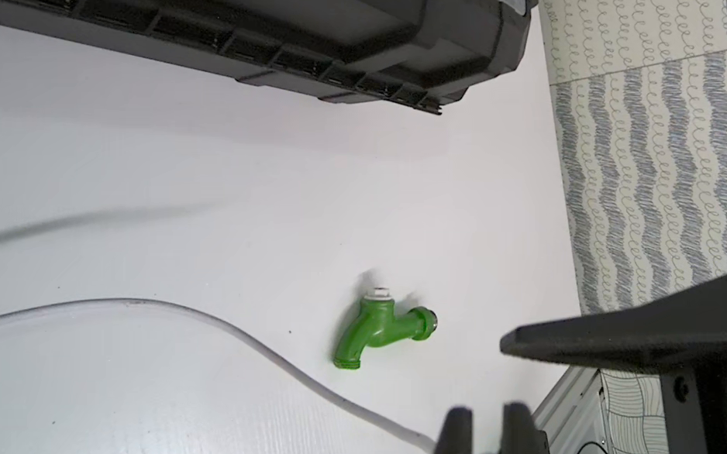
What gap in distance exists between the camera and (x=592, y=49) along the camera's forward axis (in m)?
0.687

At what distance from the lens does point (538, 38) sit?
27.68 inches

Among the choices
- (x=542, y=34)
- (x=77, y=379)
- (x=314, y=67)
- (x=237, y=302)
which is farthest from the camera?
(x=542, y=34)

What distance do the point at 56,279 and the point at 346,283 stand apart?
187 mm

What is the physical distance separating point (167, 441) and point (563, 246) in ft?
1.814

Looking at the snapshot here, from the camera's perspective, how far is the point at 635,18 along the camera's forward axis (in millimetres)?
633

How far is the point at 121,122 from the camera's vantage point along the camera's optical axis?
0.323m

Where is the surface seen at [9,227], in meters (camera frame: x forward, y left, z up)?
(0.294, 0.159, 0.004)

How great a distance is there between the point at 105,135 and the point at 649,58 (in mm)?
638

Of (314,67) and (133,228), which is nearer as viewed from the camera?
(314,67)

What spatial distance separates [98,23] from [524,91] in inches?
21.58

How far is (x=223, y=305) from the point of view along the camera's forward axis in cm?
36.7

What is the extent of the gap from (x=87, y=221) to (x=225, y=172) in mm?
79

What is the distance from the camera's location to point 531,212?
658 mm

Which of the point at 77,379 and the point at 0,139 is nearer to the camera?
the point at 0,139

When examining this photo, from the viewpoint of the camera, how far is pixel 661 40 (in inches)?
24.30

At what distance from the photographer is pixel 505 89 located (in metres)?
0.624

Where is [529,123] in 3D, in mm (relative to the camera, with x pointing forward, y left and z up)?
(668, -225, 131)

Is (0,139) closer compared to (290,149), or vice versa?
(0,139)

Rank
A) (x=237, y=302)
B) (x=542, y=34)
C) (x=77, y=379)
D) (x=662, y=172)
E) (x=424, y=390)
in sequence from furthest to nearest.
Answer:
(x=542, y=34)
(x=662, y=172)
(x=424, y=390)
(x=237, y=302)
(x=77, y=379)

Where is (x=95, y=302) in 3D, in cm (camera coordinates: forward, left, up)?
(32.0, 13.2, -3.2)

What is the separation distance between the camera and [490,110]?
596 mm
